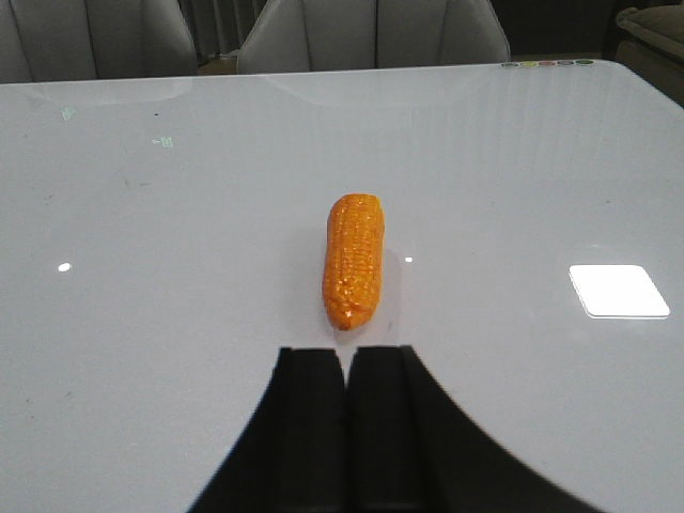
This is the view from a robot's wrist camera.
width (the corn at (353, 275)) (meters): 0.037
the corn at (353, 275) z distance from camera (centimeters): 34.0
